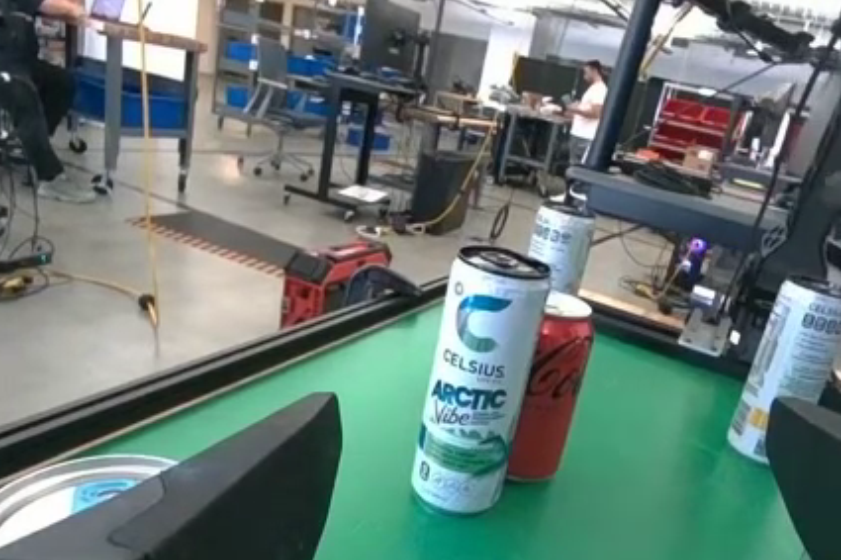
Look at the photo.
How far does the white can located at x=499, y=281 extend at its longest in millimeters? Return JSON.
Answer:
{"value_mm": 158}
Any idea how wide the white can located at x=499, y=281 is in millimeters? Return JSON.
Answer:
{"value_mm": 54}
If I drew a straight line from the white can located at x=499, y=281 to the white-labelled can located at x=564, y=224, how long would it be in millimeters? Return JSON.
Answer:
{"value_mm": 270}
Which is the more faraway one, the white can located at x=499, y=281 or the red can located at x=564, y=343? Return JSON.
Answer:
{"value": "red can"}
